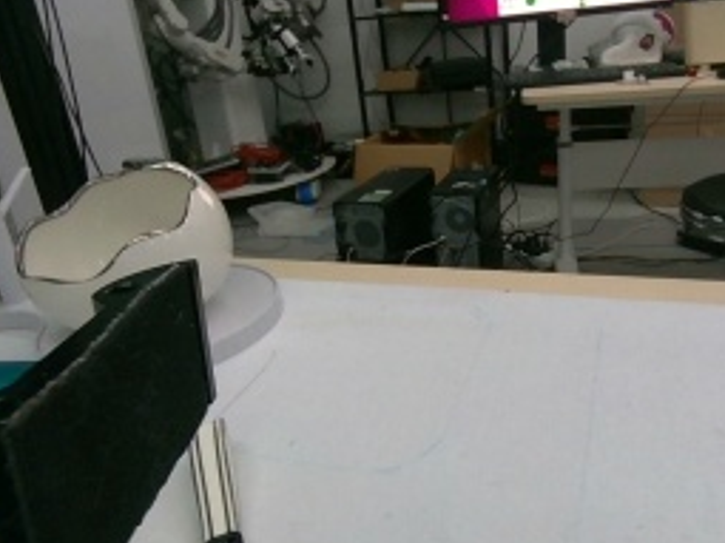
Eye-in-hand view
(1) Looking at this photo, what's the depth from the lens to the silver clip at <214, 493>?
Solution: Approximately 0.29 metres.
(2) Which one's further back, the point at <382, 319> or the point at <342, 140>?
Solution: The point at <342, 140>.
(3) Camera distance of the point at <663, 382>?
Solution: Approximately 0.32 metres.
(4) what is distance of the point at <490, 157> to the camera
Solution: Approximately 2.88 metres.
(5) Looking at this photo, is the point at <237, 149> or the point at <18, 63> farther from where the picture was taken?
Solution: The point at <237, 149>.
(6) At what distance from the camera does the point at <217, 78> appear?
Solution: Approximately 2.86 metres.
